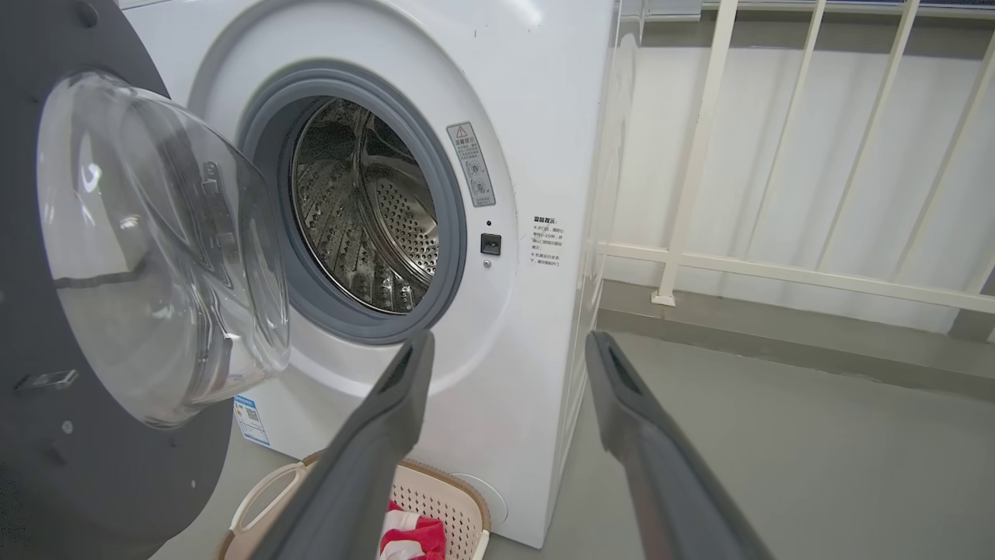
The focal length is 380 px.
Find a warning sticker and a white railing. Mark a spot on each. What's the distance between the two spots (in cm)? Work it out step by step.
Warning sticker: at (461, 131), depth ≈ 35.8 cm
White railing: at (675, 257), depth ≈ 106.7 cm
Offset across the image ≈ 54.9 cm
Depth offset = 106.7 - 35.8 = 70.9 cm
Distance = √(offset across the image² + depth offset²) = √(54.9² + 70.9²) = 89.7 cm
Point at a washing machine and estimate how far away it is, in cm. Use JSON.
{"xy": [420, 119], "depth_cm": 37.0}
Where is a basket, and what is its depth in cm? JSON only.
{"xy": [430, 492], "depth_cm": 50.8}
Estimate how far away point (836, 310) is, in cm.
109.7
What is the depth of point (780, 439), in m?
0.743
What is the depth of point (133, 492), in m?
0.215
